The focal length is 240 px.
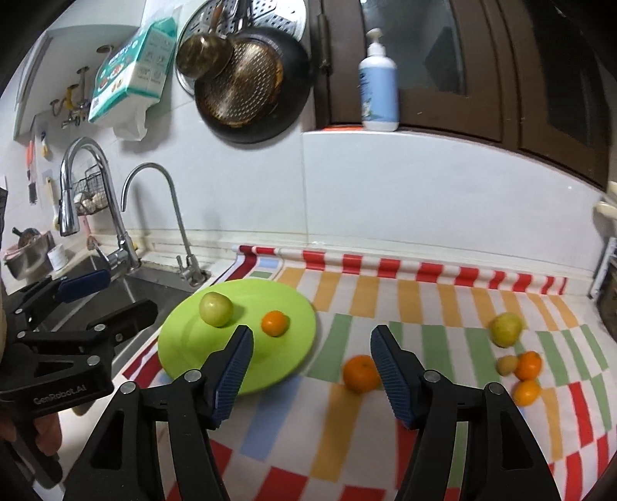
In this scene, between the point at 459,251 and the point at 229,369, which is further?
the point at 459,251

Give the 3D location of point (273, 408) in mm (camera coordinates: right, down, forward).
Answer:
(-39, 148, 212)

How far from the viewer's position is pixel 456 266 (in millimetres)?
358

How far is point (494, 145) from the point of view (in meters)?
0.303

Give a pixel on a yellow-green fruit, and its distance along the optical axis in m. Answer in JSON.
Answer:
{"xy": [506, 330], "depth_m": 0.226}

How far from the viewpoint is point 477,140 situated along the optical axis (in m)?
0.312

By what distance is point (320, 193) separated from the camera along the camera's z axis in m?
0.396

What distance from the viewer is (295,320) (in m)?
0.313

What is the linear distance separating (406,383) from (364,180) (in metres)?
0.345

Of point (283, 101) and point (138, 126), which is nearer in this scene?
point (283, 101)

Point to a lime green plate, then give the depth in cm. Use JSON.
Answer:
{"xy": [185, 347], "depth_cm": 27.3}

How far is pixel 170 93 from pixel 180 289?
44.1 centimetres

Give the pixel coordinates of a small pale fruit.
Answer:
(506,365)

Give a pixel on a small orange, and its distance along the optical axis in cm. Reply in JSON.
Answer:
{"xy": [275, 324], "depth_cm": 28.8}

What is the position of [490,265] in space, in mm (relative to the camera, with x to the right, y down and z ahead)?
(329, 1, 347)

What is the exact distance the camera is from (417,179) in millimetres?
335

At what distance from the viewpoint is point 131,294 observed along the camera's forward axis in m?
0.434

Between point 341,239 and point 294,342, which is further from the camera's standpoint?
point 341,239

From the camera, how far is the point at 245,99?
298 millimetres

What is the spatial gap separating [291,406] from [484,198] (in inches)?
16.24

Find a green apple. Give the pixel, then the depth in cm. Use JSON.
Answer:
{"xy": [216, 309], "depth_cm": 29.7}

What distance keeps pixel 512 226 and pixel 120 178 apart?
3.245ft
